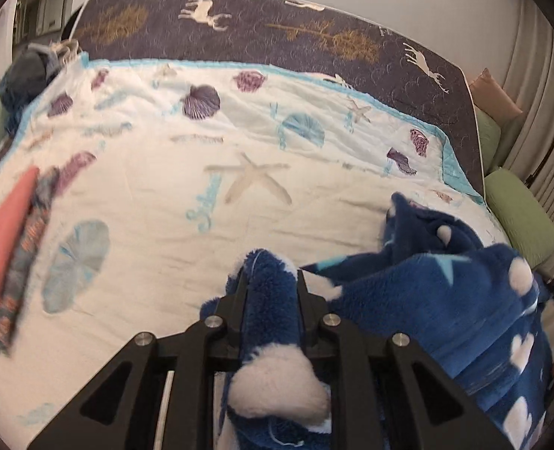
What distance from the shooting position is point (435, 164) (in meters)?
0.619

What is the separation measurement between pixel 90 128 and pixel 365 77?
2.748 ft

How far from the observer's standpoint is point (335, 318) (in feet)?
0.265

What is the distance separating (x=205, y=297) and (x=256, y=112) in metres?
0.447

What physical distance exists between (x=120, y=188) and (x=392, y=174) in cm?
56.0

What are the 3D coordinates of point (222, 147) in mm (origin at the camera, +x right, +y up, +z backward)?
(-77, 109, -306)

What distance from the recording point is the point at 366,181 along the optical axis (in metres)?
0.324

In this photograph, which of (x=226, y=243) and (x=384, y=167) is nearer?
(x=226, y=243)

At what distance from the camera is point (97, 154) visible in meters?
0.283

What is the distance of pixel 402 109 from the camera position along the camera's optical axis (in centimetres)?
64.6

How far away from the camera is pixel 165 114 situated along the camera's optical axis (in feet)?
1.481

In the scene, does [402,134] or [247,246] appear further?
[402,134]

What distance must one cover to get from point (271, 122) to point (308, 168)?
0.237 m

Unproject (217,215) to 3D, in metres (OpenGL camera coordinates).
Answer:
(-0.055, 0.008, -0.209)

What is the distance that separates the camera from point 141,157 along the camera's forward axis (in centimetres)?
27.1

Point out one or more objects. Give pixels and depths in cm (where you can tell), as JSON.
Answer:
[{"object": "dark deer-print cover", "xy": [281, 26], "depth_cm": 61.6}, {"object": "fluffy dark blue fleece garment", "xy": [449, 295]}, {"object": "white seashell quilt", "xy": [206, 172], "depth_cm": 25.4}]

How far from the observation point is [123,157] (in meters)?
0.274

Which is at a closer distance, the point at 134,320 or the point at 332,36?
the point at 134,320
